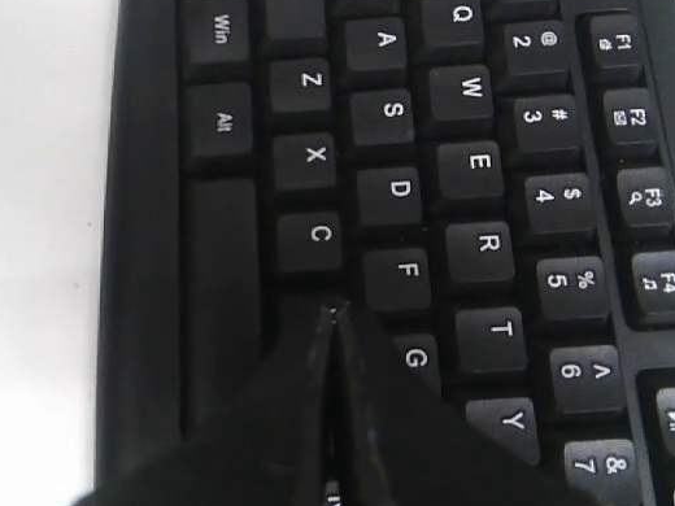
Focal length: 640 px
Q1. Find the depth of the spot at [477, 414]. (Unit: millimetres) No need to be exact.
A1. 136 mm

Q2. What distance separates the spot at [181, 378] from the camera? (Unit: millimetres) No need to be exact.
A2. 141 mm

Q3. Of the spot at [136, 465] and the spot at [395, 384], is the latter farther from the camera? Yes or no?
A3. no

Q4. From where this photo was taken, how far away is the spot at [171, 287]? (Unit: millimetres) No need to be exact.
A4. 144 mm

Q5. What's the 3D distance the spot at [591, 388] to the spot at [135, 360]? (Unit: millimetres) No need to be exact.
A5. 97 mm

